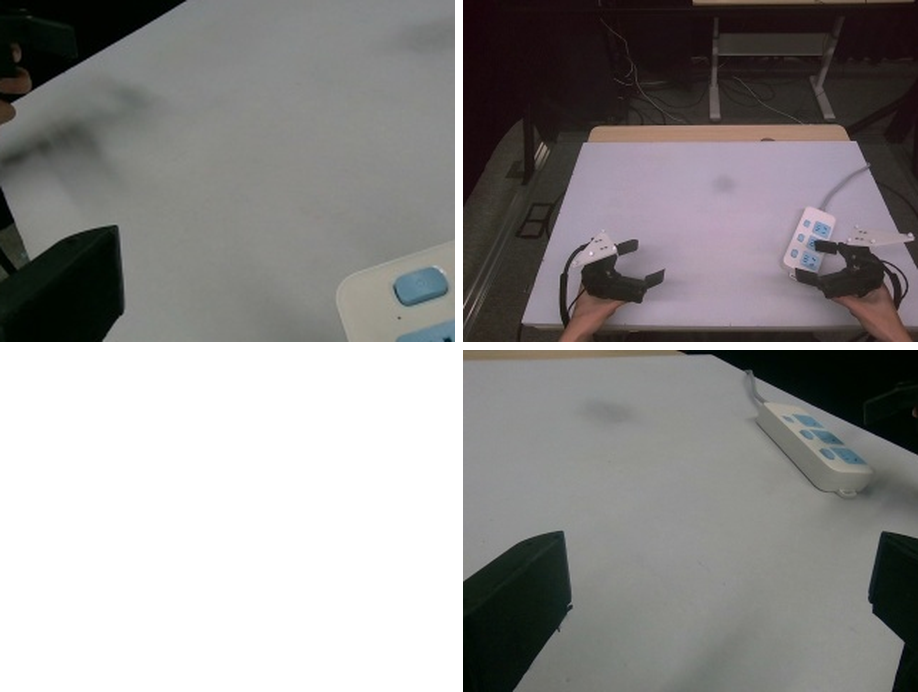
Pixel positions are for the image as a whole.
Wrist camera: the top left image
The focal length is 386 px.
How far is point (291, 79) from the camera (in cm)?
33.3
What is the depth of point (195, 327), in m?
0.201
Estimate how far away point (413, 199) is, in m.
0.208
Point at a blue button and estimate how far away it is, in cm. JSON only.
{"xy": [421, 286], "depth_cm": 14.4}
